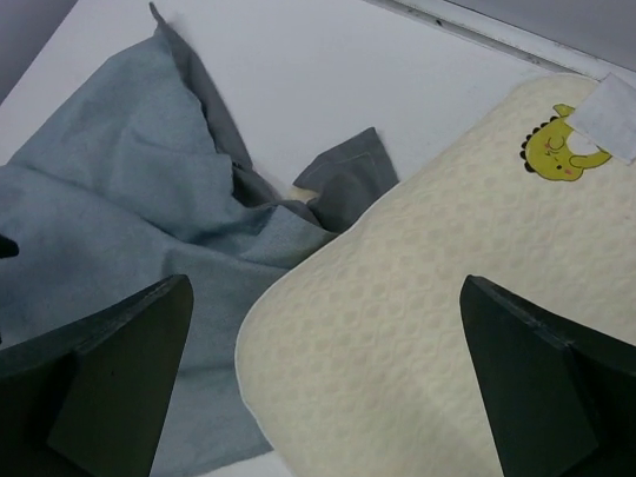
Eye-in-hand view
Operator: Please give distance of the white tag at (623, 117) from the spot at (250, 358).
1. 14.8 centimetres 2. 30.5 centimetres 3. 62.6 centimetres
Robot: 2. 30.5 centimetres
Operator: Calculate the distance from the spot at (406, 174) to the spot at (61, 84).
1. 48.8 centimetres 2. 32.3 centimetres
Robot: 1. 48.8 centimetres
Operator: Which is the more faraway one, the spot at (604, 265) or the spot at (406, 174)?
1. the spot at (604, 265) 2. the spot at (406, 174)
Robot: 2. the spot at (406, 174)
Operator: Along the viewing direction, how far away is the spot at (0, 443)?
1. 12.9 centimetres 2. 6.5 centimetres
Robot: 2. 6.5 centimetres
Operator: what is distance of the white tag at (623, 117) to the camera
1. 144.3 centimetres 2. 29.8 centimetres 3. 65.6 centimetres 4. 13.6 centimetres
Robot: 2. 29.8 centimetres
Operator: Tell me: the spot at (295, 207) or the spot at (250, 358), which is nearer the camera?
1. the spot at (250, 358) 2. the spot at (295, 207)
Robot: 1. the spot at (250, 358)
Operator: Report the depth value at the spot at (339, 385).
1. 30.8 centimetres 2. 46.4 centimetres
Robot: 1. 30.8 centimetres
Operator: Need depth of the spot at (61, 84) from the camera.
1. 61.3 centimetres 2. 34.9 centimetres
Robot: 1. 61.3 centimetres
